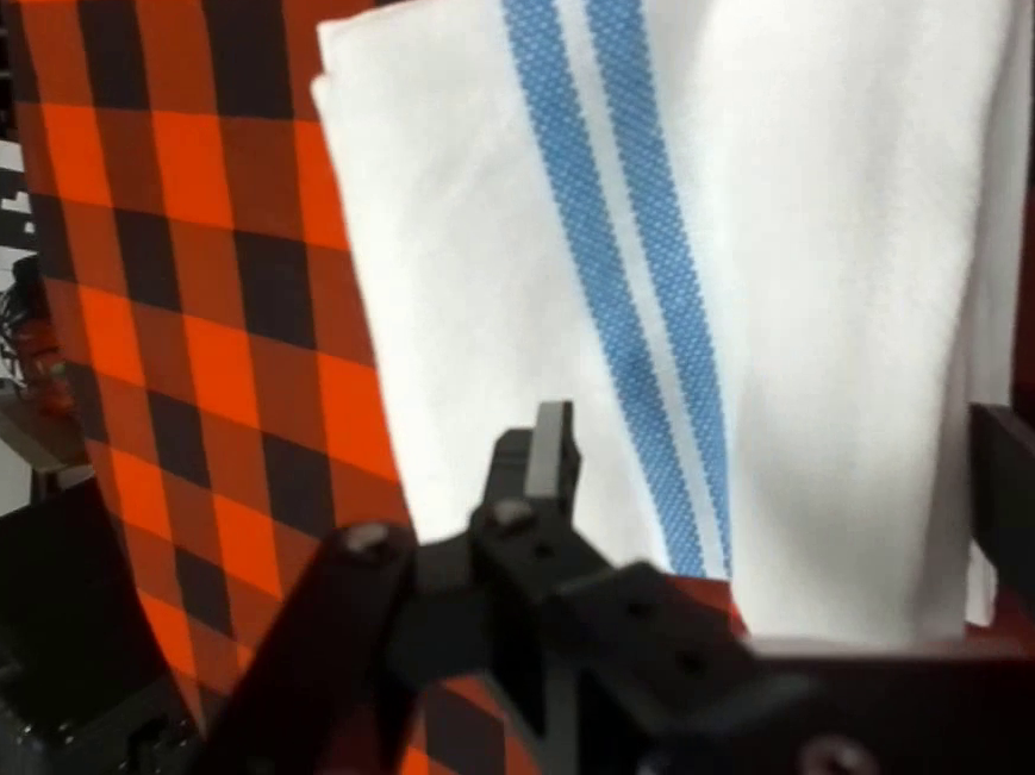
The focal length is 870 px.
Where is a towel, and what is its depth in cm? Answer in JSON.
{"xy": [718, 264], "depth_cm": 18.2}
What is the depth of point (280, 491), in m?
0.36
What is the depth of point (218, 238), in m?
0.33
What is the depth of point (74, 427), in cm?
148.3
